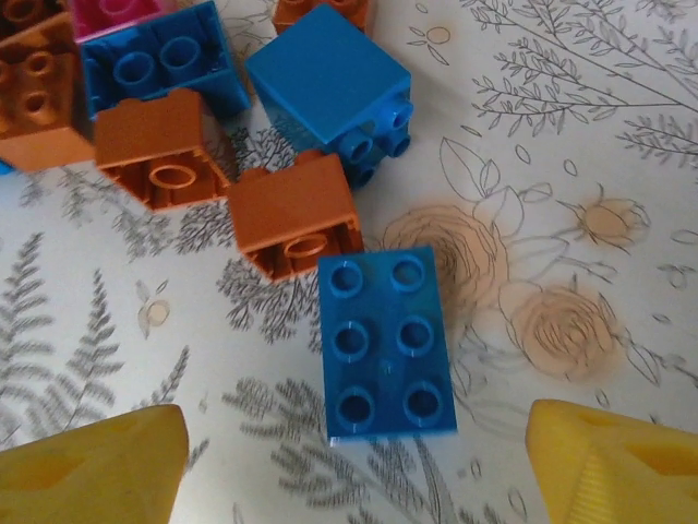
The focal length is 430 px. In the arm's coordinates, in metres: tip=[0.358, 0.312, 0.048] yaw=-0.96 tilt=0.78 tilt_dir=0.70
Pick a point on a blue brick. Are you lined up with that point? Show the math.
Blue brick: at (388, 388)
Where the gripper would land if lowered vertically: (360, 423)
Offset right in the picture ≈ 0.007 m
Offset up in the picture ≈ 0.008 m
Picture right, in the arm's axes = (cos(yaw), sin(yaw)) = (cos(-0.96), sin(-0.96)) = (0.574, -0.819)
Picture up, in the arm's axes = (-sin(yaw), cos(yaw)) = (0.819, 0.574)
Move = offset right × picture right + offset up × picture up = 0.007 × (0.574, -0.819) + 0.008 × (0.819, 0.574) = (0.011, -0.001) m
New position = tip + move = (0.358, 0.312) + (0.011, -0.001) = (0.369, 0.311) m
Length of the move = √(0.011² + (-0.001)²) = 0.011 m
Lined up (within 0.02 m)? 0.011 < 0.02, so yes
